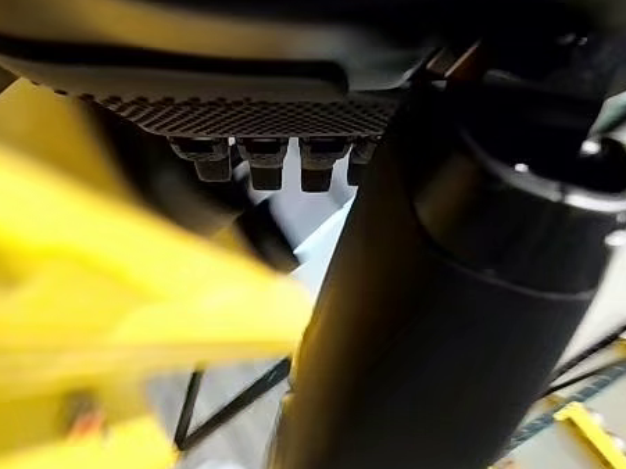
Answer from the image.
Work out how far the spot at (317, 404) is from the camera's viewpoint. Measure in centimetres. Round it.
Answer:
9 centimetres.
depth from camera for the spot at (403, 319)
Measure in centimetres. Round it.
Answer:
7 centimetres.
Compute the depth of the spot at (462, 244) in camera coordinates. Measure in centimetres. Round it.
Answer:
6 centimetres.
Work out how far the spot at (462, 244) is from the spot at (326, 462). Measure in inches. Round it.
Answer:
2 inches.
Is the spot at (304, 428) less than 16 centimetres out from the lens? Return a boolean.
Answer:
True
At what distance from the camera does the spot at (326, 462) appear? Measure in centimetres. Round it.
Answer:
9 centimetres.
